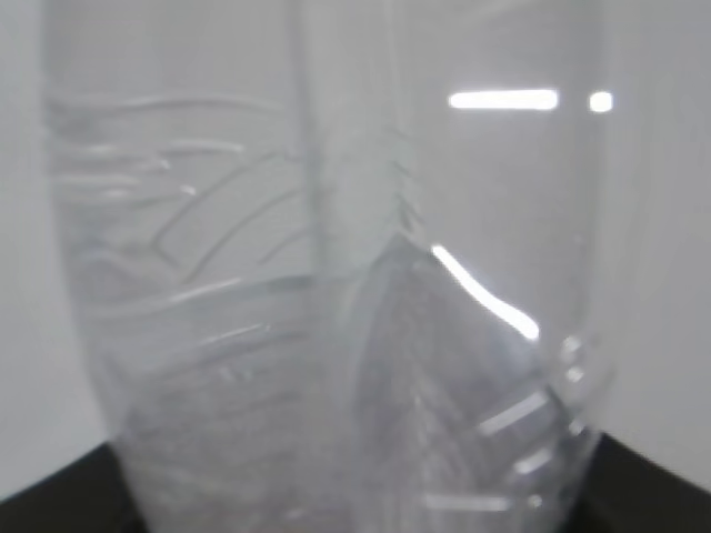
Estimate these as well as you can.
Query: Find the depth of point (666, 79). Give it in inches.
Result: ~12.7 in.
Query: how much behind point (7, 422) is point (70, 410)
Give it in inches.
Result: ~2.0 in.
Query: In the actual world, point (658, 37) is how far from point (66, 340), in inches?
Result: ~16.3 in.
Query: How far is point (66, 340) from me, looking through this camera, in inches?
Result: ~14.0 in.
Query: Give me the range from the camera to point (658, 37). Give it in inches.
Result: ~12.8 in.
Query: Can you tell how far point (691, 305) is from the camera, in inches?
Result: ~11.7 in.
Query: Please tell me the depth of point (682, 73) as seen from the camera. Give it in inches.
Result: ~12.5 in.
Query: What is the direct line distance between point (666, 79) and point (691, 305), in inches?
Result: ~5.2 in.
